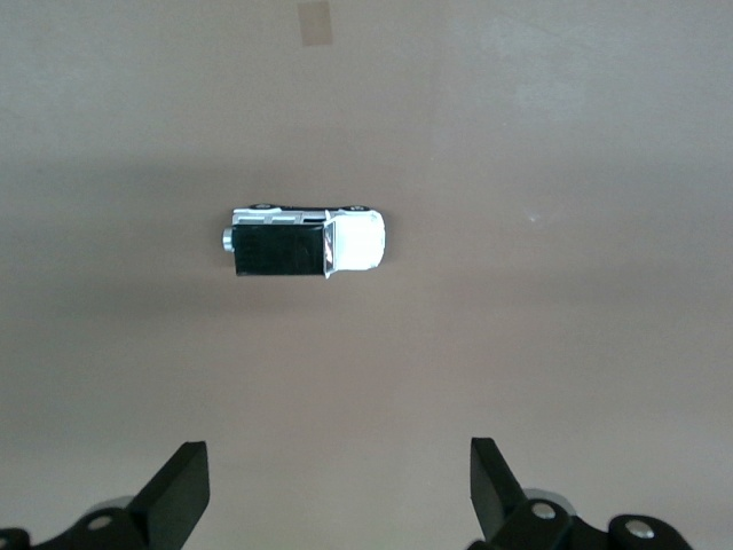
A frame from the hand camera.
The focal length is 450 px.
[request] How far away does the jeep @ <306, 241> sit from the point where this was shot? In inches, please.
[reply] Roughly 13.7 inches.
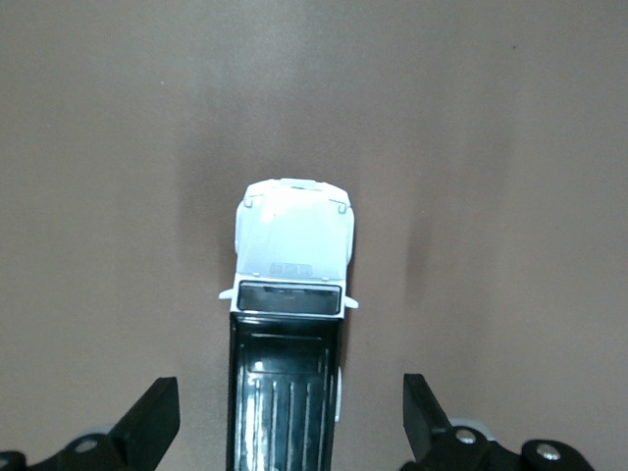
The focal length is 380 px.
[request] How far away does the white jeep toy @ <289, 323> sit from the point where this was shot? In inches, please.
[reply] Roughly 5.7 inches.
